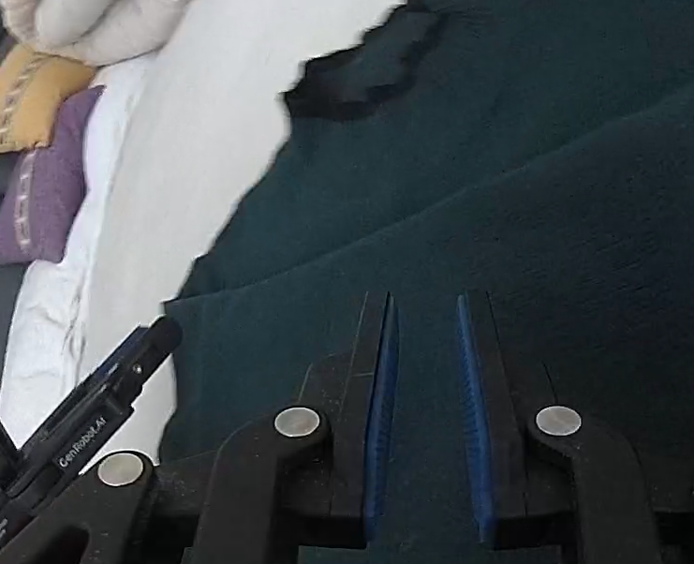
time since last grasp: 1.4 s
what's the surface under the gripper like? it's a dark green cloth laid over something white, maybe a bed.
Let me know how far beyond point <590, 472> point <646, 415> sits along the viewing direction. Looks like 5.1 centimeters.
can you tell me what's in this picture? black gripper jaws with blue pads are held open over a dark green fabric, with white bedding and a couple of cushions off to the left.
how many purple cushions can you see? just one
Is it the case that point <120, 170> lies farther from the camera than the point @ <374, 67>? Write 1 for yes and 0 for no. 1
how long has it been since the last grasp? 1.4 seconds
